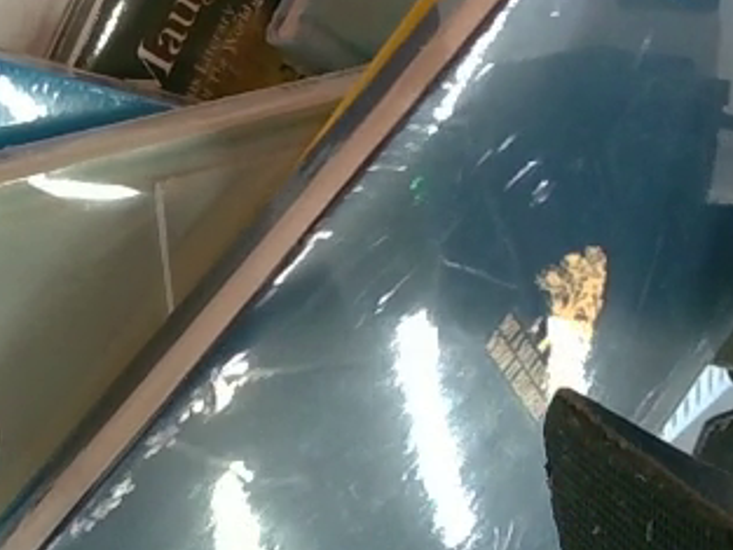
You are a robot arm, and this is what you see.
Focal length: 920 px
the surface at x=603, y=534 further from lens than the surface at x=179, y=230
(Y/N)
N.

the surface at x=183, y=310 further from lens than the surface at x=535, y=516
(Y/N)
N.

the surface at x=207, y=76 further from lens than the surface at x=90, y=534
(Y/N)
Y.

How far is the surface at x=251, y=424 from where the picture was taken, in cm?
Close to 16 cm.

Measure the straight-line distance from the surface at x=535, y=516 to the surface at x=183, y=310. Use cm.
I'd say 11 cm.

